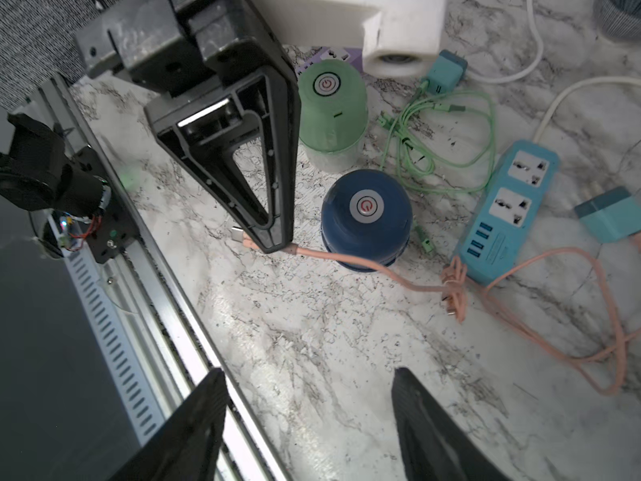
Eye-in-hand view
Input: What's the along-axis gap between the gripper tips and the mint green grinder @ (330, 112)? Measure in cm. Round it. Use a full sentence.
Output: Measured along the approach axis, the fingertips are short of the mint green grinder @ (330, 112) by 24 cm.
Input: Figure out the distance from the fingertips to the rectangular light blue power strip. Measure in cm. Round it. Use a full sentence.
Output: Measured from the fingertips, the rectangular light blue power strip is 31 cm away.
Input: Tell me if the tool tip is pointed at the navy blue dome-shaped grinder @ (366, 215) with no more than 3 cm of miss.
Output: nope
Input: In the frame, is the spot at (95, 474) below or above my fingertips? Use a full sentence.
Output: In the frame, the spot at (95, 474) is below the fingertips.
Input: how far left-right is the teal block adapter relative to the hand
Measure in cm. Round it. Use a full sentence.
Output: Taken left-right from the claw, the teal block adapter is located 31 cm to the right.
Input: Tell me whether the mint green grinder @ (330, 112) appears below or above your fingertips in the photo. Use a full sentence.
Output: The mint green grinder @ (330, 112) appears above the fingertips in the photo.
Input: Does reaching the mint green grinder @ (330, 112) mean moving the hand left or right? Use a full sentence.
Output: Measured against the claw, the mint green grinder @ (330, 112) lies right.
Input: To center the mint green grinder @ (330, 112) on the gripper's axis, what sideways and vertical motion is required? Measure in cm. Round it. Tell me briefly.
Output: You'd move 2 cm to the right and 7 cm up.
